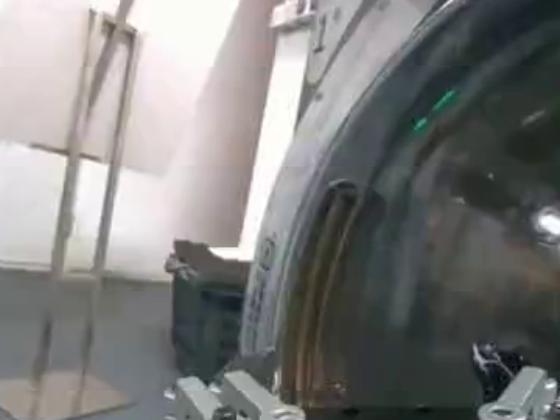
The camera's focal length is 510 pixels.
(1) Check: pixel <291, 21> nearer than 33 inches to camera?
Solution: no
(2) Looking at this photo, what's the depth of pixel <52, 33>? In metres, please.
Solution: about 1.346 metres
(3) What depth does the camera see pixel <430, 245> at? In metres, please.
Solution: about 0.347 metres
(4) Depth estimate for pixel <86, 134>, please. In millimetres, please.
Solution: about 1488 millimetres
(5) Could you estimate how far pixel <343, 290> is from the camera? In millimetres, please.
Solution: about 353 millimetres
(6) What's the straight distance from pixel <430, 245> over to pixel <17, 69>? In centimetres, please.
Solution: about 126.6 centimetres
